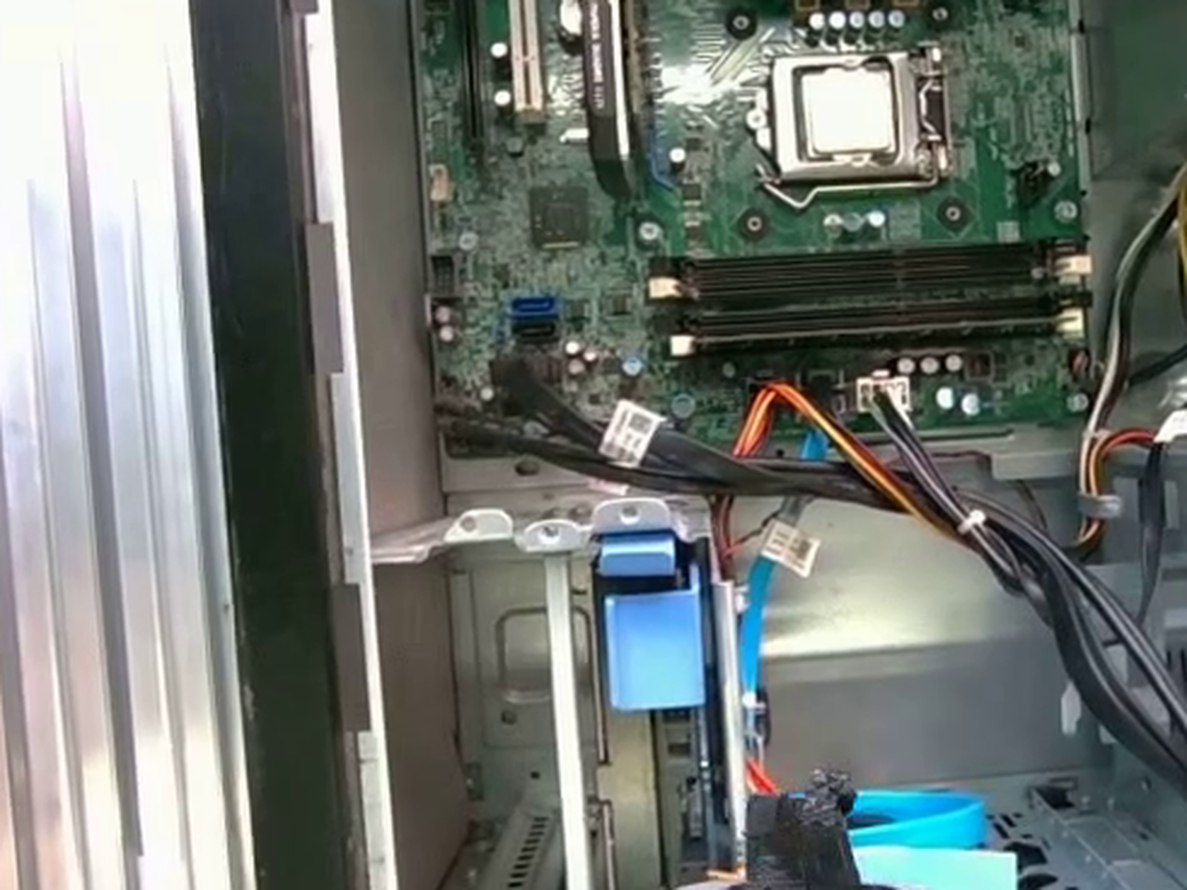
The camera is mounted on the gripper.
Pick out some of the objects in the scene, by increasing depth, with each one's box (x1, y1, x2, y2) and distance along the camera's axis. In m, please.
blue plastic latch: [600, 534, 706, 711], 0.218 m
black RAM slot: [684, 247, 1044, 307], 0.349 m
black RAM slot: [687, 297, 1056, 353], 0.352 m
silver CPU processor: [749, 46, 950, 206], 0.353 m

